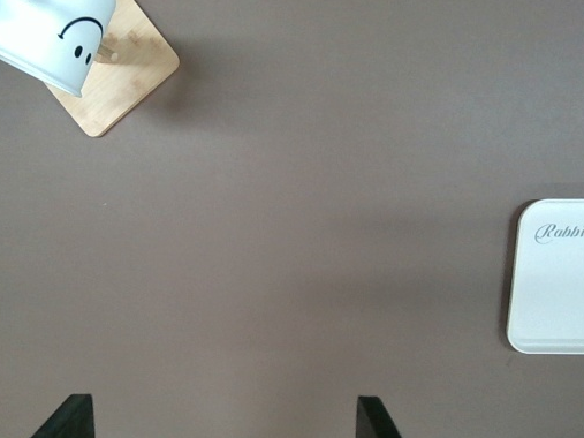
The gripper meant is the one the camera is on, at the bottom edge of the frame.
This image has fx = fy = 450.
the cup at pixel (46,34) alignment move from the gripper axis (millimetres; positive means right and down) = -139, -204
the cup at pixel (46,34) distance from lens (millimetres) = 318
